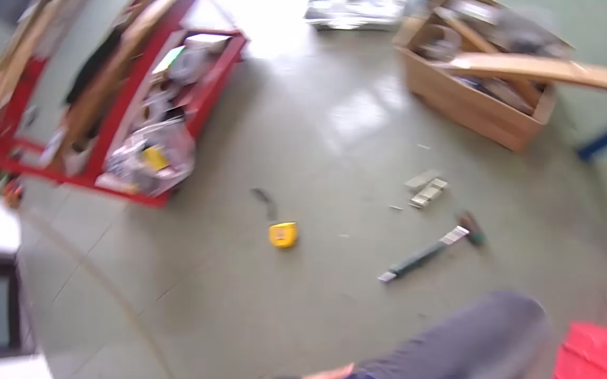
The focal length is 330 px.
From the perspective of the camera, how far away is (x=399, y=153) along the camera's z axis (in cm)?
84.5

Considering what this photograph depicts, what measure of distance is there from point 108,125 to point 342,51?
751 millimetres

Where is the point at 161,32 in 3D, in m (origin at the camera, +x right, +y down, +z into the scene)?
(-0.383, -0.428, 0.737)

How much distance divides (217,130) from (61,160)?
1.748 ft

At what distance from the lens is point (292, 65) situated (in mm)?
1052

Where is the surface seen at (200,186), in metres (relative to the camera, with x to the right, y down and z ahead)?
(-0.346, -0.018, 1.061)

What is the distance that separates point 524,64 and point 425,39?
0.864 ft

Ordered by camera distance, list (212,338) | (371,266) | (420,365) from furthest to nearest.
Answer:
(212,338) > (371,266) > (420,365)

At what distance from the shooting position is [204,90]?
102.6cm

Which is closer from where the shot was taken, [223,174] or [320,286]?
[320,286]

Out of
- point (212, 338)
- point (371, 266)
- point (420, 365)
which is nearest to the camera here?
point (420, 365)

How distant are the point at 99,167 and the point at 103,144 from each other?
67 millimetres

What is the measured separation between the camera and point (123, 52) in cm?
69.7

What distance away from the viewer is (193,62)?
106.9cm

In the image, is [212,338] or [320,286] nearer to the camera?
[320,286]

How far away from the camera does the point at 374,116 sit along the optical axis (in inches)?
34.91

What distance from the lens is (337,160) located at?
90.5 cm

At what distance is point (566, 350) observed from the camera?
0.540 m

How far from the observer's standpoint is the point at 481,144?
0.755m

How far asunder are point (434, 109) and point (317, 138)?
1.121ft

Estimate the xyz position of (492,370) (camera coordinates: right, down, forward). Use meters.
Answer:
(0.275, 0.261, 0.363)

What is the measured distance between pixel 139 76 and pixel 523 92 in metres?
0.994

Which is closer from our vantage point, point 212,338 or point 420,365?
point 420,365
